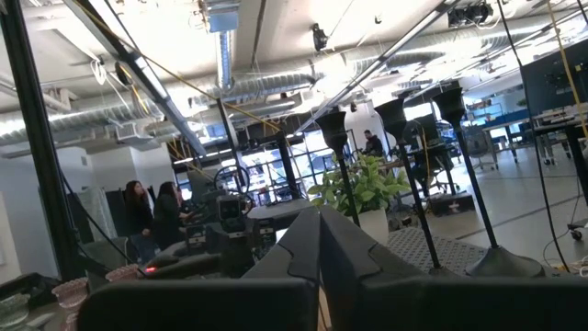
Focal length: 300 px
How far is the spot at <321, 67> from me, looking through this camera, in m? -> 4.417 m
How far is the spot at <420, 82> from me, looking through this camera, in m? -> 5.406 m
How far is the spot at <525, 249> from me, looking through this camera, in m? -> 2.467 m
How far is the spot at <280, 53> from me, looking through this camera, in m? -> 4.145 m
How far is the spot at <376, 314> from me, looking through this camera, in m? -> 0.055 m
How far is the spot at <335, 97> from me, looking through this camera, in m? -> 5.393 m
